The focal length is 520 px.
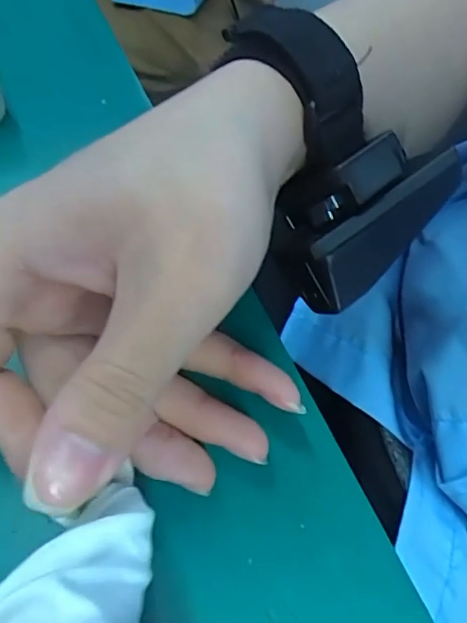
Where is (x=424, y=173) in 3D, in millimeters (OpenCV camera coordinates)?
(65, -47, 176)

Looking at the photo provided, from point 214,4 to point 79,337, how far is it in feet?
1.836

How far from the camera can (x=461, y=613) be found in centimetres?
23.7

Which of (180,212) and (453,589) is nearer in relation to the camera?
(180,212)

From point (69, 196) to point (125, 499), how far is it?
78 mm

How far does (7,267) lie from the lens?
0.425ft

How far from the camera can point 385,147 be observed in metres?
0.170

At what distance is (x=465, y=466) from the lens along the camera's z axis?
221mm

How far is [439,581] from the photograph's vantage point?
9.46 inches

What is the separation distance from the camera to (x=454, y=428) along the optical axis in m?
0.225

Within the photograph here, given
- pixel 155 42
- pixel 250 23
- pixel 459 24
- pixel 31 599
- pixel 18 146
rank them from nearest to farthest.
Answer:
pixel 31 599
pixel 250 23
pixel 459 24
pixel 18 146
pixel 155 42

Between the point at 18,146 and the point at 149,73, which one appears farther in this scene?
the point at 149,73

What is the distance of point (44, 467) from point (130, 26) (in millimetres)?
602

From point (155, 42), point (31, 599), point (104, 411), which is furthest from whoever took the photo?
point (155, 42)

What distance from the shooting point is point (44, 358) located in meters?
0.153

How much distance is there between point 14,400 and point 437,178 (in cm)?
15.2

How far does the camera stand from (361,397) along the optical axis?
281 millimetres

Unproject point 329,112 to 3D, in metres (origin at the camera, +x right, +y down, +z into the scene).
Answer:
(0.030, -0.063, 0.161)

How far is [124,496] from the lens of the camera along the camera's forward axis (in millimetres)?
135

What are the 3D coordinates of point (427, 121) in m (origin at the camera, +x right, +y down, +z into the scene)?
(0.082, -0.081, 0.218)

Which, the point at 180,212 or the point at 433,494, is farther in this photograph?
the point at 433,494

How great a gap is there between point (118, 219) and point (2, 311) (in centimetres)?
3.8

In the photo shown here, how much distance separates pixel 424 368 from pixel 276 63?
0.152 metres
